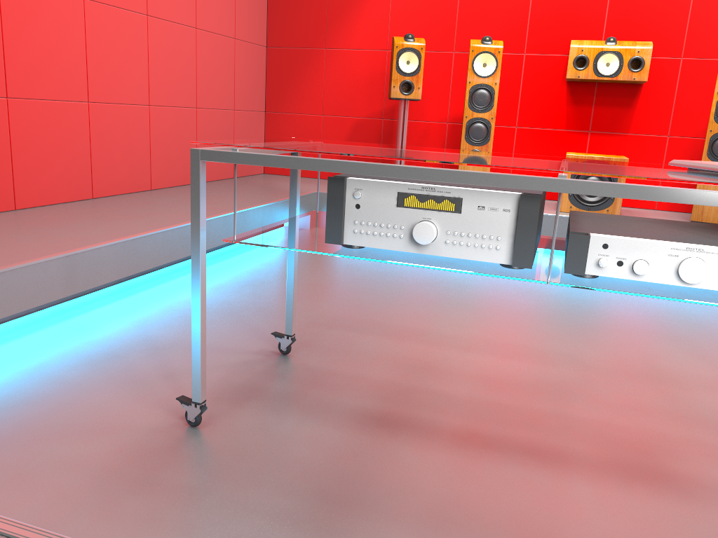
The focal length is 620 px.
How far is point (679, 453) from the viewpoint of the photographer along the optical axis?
60.5 inches

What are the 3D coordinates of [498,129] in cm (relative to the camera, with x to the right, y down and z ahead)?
(101, -101, 451)

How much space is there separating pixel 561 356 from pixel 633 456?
652mm

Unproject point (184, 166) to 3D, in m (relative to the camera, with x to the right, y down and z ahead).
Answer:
(-1.15, -0.68, 4.09)

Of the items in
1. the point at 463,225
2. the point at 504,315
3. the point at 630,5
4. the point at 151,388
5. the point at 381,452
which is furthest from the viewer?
the point at 630,5

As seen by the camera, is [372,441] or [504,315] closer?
[372,441]

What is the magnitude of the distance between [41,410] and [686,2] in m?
4.30

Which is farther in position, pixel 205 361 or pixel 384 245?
pixel 205 361

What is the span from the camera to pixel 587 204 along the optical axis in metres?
3.84

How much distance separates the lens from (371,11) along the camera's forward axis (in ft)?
15.2

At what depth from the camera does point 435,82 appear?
4.58 metres

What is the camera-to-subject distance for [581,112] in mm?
4312

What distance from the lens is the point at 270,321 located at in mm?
2325

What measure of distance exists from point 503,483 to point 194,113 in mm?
3436

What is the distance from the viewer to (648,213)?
4106 mm

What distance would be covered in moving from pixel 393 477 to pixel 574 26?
3800mm

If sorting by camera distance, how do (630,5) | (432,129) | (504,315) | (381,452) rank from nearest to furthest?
(381,452)
(504,315)
(630,5)
(432,129)

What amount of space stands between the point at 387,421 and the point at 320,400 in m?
0.21

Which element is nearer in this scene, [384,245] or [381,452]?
[384,245]

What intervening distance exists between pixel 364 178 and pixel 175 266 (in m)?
1.96

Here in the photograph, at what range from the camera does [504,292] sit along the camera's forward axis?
9.56 ft

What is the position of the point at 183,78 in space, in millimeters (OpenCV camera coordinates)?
(-1116, -1214, 3951)

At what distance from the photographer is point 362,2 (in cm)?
463
